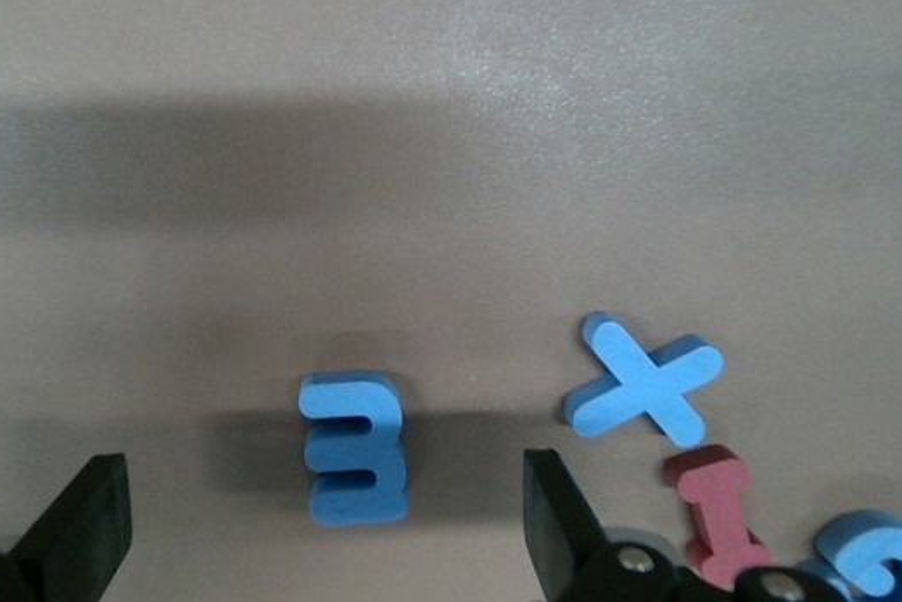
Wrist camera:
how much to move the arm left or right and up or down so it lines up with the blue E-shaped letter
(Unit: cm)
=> Right 0.7 cm and up 0.7 cm
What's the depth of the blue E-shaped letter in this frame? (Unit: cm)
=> About 15.7 cm
